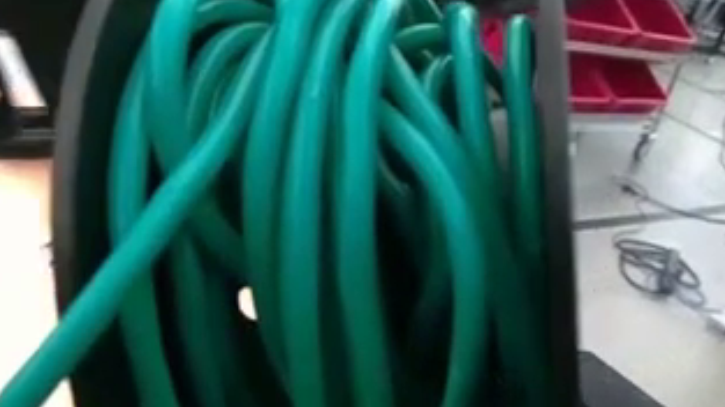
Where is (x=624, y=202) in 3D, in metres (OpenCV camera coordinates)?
(1.176, -0.009, 3.250)

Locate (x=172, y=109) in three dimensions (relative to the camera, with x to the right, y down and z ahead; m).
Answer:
(-0.021, -0.011, 0.092)

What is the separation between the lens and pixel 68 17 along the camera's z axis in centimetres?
16.1

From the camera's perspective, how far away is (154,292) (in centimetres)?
9.2

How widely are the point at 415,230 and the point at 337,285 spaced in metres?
0.012

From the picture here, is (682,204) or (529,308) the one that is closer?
(529,308)

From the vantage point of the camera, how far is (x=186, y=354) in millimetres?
94

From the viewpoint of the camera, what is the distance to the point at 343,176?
0.085 metres

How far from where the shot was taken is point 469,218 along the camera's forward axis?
85 mm

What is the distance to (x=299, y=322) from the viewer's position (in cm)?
8.7

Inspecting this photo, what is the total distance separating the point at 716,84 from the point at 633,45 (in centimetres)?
185.8

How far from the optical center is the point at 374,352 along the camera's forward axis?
0.085m

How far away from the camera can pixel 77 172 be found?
91mm

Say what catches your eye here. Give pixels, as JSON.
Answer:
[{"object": "teal cord", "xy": [323, 225]}]

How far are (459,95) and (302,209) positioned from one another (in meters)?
0.024

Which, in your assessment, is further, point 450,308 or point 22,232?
point 22,232

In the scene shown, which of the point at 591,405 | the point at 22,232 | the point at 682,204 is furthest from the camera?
the point at 682,204

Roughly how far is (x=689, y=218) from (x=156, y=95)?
11.524 feet
